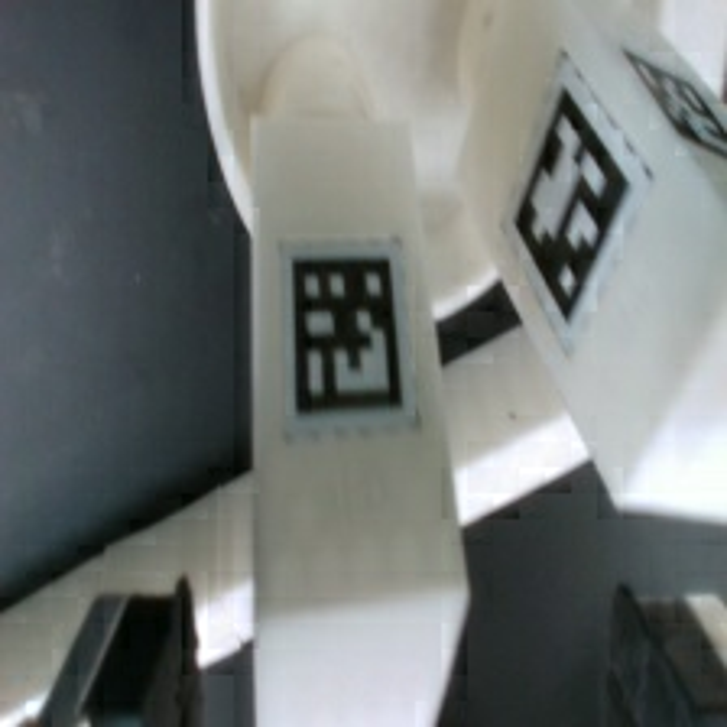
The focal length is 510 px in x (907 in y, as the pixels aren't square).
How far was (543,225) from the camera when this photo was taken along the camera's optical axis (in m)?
0.117

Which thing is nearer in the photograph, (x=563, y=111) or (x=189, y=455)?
(x=563, y=111)

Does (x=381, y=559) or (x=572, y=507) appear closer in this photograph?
(x=381, y=559)

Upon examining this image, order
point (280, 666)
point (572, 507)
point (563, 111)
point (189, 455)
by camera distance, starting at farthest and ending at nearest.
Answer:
1. point (572, 507)
2. point (189, 455)
3. point (563, 111)
4. point (280, 666)

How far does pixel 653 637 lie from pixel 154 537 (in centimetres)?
18.3

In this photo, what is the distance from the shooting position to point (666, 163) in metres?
0.093

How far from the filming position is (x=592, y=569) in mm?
291

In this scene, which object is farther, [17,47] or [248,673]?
[248,673]

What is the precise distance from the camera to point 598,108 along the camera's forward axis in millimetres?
105

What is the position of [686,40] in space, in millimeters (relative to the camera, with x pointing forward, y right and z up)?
(134, 83, 46)

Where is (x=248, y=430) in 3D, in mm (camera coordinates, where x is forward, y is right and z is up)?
(200, -47, -16)

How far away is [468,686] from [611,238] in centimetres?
24.9

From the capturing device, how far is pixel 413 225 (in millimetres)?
117

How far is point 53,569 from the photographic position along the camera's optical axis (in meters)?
0.208

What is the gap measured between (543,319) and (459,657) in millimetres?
211

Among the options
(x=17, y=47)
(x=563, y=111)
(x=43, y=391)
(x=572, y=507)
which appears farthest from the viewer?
(x=572, y=507)

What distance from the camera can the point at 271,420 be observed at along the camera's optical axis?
0.317 feet

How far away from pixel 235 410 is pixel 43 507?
0.247ft

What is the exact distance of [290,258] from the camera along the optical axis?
10.8cm

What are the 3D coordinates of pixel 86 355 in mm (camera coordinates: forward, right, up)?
(173, -95, 0)

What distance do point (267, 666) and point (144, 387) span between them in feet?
0.377

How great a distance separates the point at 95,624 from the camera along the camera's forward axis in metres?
0.075

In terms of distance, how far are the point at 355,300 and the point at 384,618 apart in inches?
1.47
